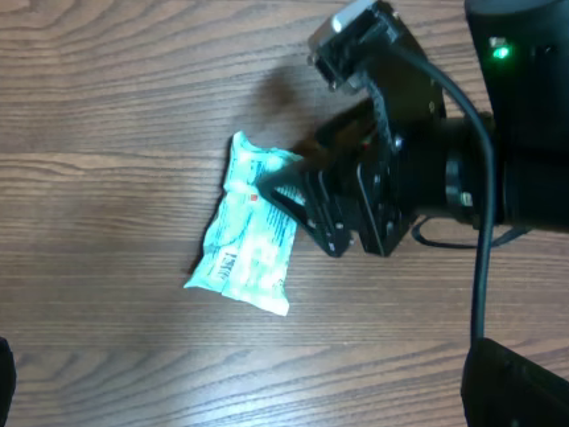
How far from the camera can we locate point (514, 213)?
0.699 feet

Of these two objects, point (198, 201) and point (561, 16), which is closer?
point (561, 16)

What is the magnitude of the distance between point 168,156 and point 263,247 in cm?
10.6

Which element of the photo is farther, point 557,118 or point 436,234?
point 436,234

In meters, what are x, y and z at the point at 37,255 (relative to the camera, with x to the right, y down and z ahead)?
(-0.198, 0.034, 0.323)

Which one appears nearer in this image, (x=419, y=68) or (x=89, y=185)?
(x=419, y=68)

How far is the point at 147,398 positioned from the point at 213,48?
0.293m

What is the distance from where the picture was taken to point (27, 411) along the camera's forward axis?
1.078ft

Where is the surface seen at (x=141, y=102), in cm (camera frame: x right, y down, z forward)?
(-11.4, -8.9, 33.2)

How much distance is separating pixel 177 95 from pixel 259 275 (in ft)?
0.515

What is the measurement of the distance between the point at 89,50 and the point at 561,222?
32.7 cm

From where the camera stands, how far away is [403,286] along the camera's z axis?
383 millimetres

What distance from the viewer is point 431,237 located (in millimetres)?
386

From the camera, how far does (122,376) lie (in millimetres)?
342

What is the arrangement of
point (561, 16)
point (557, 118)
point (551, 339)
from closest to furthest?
point (561, 16), point (557, 118), point (551, 339)

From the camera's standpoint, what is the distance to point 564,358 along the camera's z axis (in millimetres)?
417

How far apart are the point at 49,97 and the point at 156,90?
0.277 feet

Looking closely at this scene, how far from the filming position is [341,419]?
0.381 m

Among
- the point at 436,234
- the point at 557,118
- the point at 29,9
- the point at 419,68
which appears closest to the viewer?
the point at 557,118

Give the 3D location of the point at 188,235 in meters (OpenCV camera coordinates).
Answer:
(-0.079, 0.018, 0.345)

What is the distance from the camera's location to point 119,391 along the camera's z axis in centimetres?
34.2

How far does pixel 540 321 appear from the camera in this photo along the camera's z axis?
41.0 centimetres

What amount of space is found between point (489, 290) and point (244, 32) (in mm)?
304
